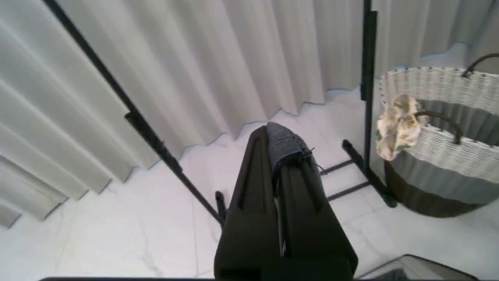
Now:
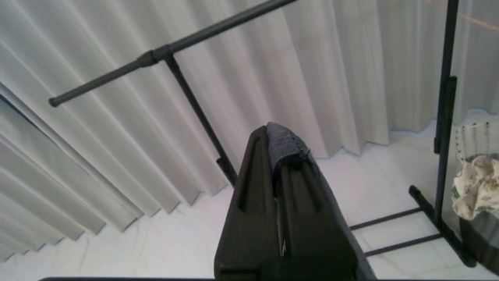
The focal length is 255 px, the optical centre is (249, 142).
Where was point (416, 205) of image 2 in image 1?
[348, 158]
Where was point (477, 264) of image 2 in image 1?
[398, 203]
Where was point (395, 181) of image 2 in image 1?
[330, 137]
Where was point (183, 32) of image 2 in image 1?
out of view
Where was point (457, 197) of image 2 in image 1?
[380, 139]
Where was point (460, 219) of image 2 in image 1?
[385, 165]
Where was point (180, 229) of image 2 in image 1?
[113, 209]
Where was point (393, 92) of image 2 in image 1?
[326, 48]
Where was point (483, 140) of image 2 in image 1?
[403, 86]
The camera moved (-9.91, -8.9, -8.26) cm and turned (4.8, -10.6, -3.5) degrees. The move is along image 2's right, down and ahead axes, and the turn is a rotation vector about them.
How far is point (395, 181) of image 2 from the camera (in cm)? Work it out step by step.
In image 1: (330, 137)
Lens distortion: small
Without the rotation = (330, 137) rotated by (-4.8, 10.6, 3.5) degrees = (386, 166)
Disparity in y = 166 - 181 = -15 px
Pixels from centre = 166 - 142 = 24 px
Depth = (focal length · move down - pixels from centre · move ahead) / disparity = (255 · (-8.9) - 24 · (-8.26)) / (-15) = (-2269.5 - (-198.24)) / (-15) = -2071.26 / (-15) = 138.1 cm
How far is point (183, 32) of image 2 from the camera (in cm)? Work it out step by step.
In image 1: out of view, so can't triangulate
Depth ≈ 116.6 cm
